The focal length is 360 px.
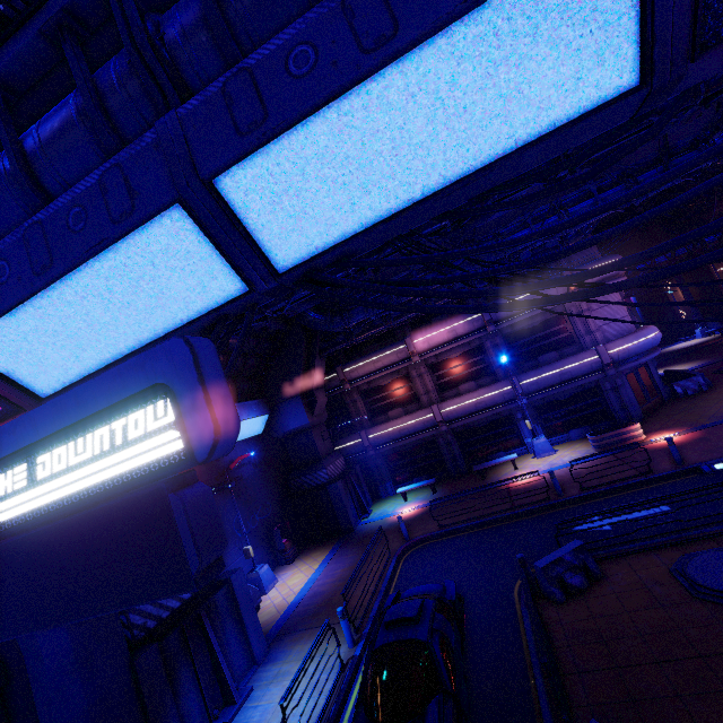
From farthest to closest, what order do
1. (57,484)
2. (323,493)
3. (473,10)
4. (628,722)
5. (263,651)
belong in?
(323,493) > (263,651) > (628,722) > (473,10) > (57,484)

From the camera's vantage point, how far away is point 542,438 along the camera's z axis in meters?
20.5

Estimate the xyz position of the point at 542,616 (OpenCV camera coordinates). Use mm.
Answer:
(4428, 6221, 8828)

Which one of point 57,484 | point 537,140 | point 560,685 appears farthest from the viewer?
point 560,685

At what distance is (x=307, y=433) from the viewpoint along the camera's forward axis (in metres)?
22.0

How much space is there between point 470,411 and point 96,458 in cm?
2151

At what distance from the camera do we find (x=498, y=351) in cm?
2252

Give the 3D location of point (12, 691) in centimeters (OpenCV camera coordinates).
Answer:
(-748, 709, 775)

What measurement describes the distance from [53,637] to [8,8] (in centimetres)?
1055

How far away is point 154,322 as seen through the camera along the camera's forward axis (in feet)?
17.8

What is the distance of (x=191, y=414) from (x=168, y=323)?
3.60 m

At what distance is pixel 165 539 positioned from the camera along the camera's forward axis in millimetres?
2484

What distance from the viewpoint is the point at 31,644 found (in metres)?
7.13

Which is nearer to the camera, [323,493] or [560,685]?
[560,685]

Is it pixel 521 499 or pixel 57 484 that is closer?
pixel 57 484

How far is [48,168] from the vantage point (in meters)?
5.13

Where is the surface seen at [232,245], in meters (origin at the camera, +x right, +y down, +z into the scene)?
(-1.65, -1.48, 4.62)

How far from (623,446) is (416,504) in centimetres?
1074

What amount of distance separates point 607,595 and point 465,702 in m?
4.47

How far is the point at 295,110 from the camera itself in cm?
377

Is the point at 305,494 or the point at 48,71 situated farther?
the point at 305,494

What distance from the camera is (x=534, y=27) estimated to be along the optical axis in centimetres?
345

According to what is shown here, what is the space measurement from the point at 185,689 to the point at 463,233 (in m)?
17.0
